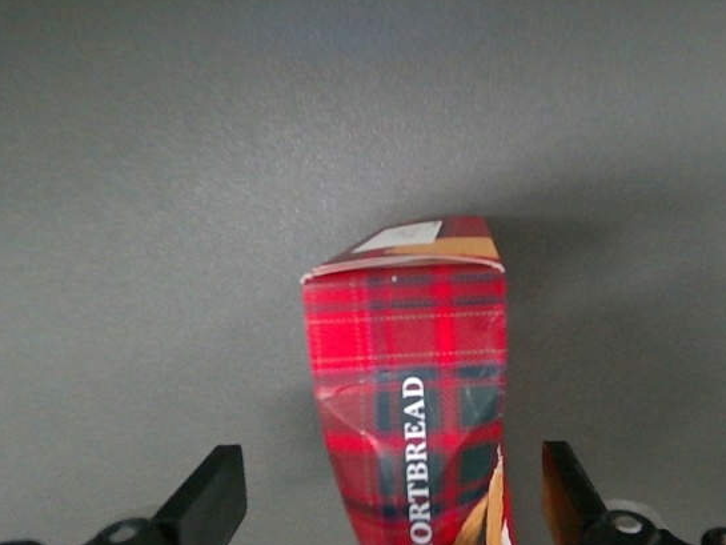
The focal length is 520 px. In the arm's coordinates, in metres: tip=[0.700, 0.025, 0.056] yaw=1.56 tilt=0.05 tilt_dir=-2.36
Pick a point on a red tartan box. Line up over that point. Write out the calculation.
Red tartan box: at (406, 393)
Going straight down, the gripper lands at: (389, 446)
Offset right in the image ≈ 0.010 m
Offset up in the image ≈ 0.036 m
Image right, in the arm's axes = (cos(yaw), sin(yaw)) = (cos(1.56), sin(1.56)) = (0.011, 1.000)
Image up, in the arm's axes = (-sin(yaw), cos(yaw)) = (-1.000, 0.011)
Move = offset right × image right + offset up × image up = 0.010 × (0.011, 1.000) + 0.036 × (-1.000, 0.011) = (-0.036, 0.010) m
New position = tip + move = (0.700, 0.025) + (-0.036, 0.010) = (0.664, 0.035) m
Length of the move = √((-0.036)² + 0.010²) = 0.037 m
Lined up before moving (within 0.02 m)? 0.037 ≥ 0.02, so no
